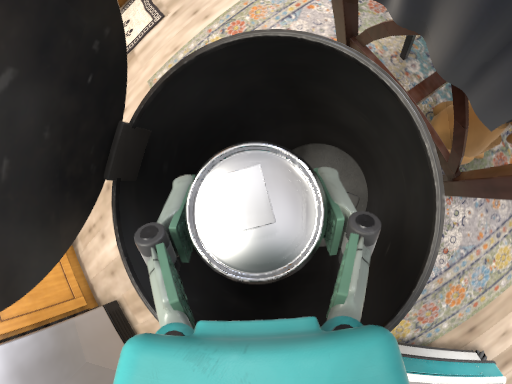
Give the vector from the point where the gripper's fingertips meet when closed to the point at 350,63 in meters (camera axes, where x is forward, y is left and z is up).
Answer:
(0.054, -0.083, 0.117)

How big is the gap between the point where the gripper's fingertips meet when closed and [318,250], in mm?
625

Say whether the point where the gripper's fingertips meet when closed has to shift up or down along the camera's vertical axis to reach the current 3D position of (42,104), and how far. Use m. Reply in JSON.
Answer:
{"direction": "up", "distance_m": 0.075}

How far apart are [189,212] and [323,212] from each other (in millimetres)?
53

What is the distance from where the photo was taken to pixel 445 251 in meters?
0.637

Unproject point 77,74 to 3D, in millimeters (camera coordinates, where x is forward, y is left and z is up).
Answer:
(164, 156, 103)

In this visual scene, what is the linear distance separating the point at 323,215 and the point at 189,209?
0.053 m

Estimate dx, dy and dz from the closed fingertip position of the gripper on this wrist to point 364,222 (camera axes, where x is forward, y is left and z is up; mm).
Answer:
(-40, -44, -9)

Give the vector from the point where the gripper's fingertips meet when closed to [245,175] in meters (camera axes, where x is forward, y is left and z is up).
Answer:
(-0.037, 0.004, 0.010)

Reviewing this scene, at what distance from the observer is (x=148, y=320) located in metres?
1.066

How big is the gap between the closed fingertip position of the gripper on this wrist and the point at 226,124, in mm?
302

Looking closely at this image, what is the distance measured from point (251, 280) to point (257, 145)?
5.3 cm

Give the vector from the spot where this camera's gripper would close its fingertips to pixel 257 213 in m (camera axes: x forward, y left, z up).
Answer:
(-0.039, 0.000, -0.004)

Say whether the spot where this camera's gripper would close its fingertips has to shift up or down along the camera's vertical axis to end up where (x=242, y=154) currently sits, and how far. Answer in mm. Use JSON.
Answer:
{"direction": "up", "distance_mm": 19}

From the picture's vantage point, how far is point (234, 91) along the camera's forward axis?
1.073 ft

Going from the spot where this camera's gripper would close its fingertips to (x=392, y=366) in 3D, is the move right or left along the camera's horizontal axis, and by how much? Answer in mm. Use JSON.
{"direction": "right", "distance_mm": 30}

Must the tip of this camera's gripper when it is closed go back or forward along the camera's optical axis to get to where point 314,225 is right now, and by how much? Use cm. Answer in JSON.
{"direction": "back", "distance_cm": 3.8}

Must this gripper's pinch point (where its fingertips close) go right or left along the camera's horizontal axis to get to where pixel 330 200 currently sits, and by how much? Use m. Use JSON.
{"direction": "right", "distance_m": 0.034}

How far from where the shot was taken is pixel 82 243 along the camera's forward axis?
1.251 m

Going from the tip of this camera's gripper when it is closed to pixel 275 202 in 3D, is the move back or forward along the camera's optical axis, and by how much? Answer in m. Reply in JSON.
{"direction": "back", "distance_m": 0.038}
